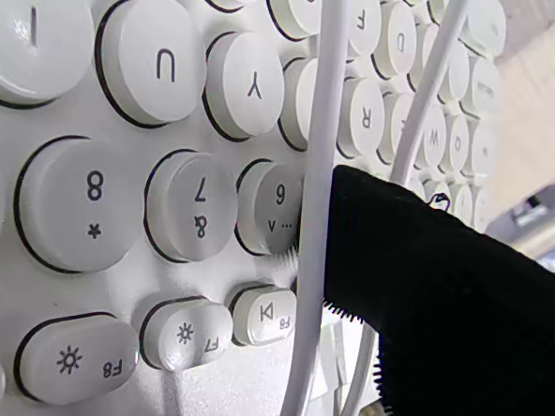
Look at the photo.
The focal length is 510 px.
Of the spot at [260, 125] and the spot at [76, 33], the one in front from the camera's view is the spot at [76, 33].
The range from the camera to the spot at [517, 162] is 49.9 centimeters.
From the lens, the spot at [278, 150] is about 10.3 centimeters away.
